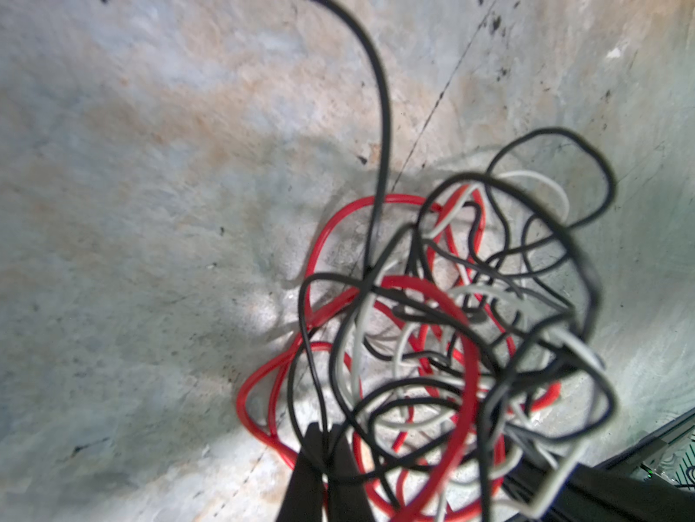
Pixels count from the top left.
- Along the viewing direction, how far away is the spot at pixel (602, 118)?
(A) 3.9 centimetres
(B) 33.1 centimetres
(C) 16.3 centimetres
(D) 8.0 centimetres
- C
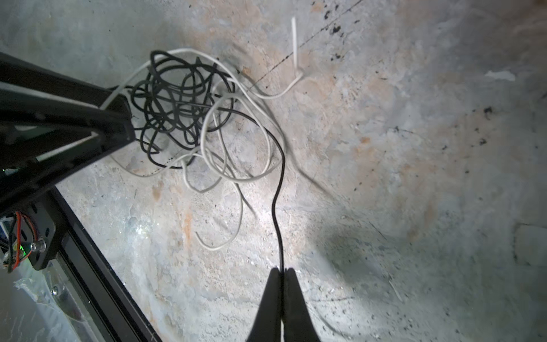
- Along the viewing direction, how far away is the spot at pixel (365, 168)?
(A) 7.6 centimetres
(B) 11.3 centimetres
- B
